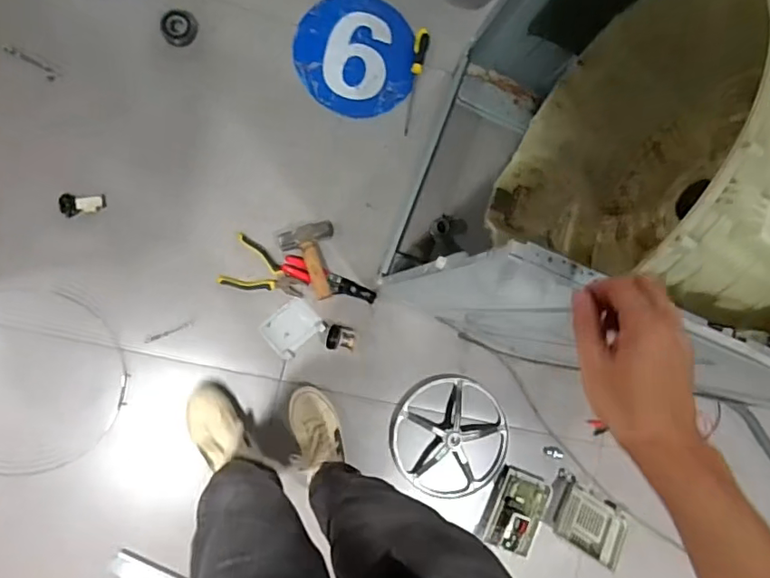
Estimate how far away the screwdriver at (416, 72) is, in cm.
129.3
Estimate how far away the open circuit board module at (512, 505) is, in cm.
129.6
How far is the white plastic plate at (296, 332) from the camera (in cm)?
123.8
